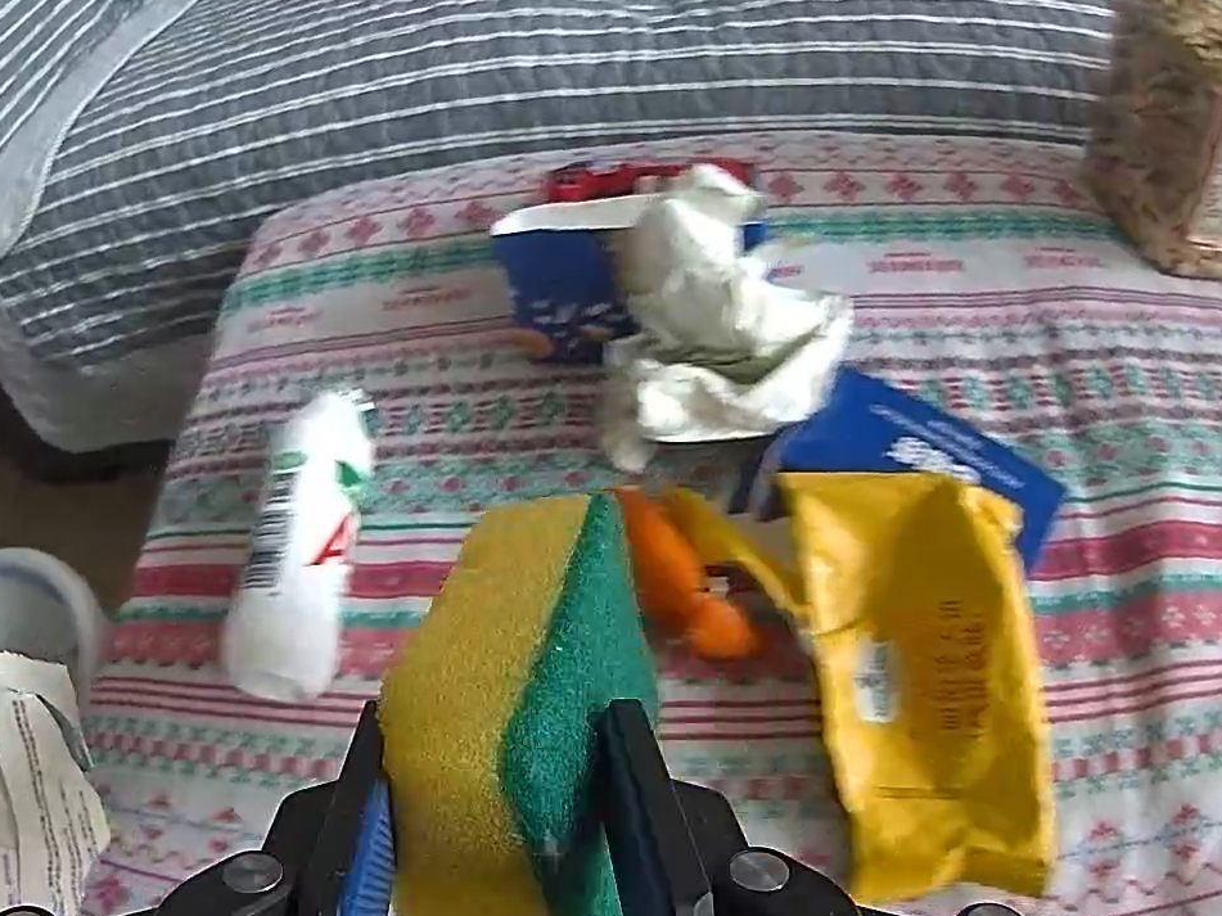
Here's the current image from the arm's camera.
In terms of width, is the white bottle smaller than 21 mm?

No.

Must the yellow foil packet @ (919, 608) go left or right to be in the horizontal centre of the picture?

Left.

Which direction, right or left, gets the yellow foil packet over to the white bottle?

Left.

